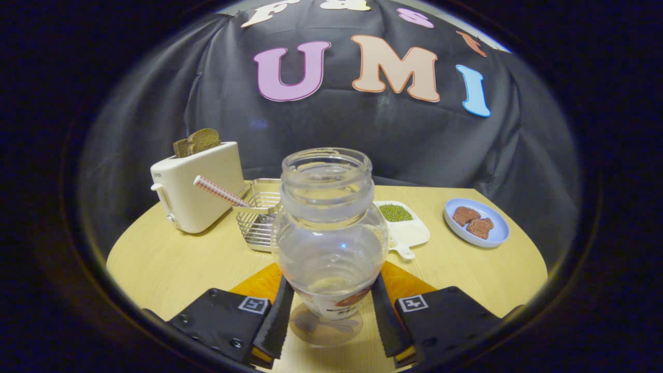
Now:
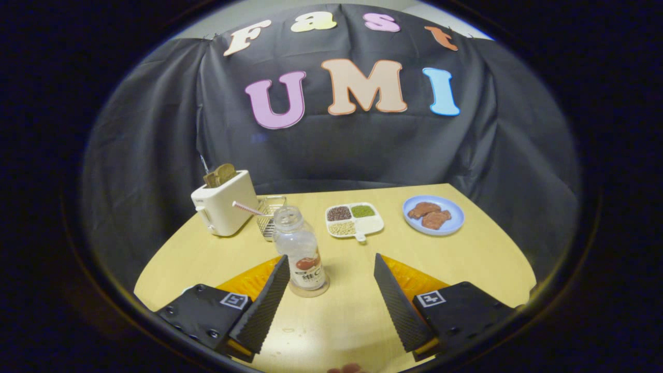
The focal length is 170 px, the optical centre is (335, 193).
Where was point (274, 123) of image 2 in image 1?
[280, 95]
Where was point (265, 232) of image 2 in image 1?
[249, 237]
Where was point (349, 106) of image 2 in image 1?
[378, 84]
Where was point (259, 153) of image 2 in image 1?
[255, 129]
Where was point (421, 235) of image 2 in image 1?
[471, 247]
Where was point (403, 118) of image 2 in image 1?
[434, 110]
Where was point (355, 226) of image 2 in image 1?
[392, 235]
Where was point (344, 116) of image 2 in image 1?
[369, 95]
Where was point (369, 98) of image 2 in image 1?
[401, 80]
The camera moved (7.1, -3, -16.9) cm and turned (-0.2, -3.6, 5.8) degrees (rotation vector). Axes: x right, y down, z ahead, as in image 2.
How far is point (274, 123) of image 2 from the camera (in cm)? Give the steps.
Same point in image 1: (280, 95)
Lens distortion: too large to triangulate
Depth ≈ 67.7 cm
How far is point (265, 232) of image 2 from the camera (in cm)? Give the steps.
Same point in image 1: (249, 237)
Lens distortion: too large to triangulate
Depth ≈ 40.1 cm
